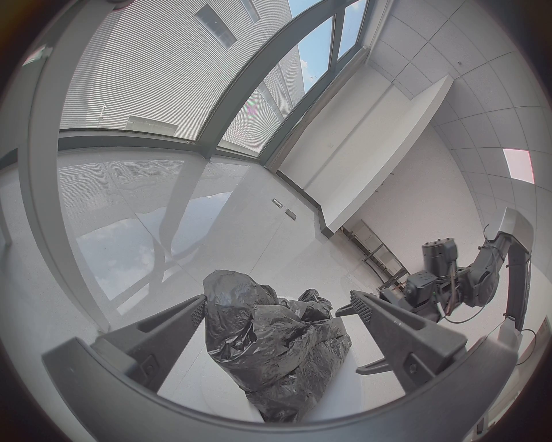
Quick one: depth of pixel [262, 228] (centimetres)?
84.7 centimetres

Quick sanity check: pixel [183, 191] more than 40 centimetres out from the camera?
yes

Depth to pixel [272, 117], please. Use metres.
1.779 metres

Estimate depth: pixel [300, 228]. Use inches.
50.6 inches

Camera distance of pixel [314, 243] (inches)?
48.2 inches

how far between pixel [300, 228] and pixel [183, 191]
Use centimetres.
95.1 centimetres

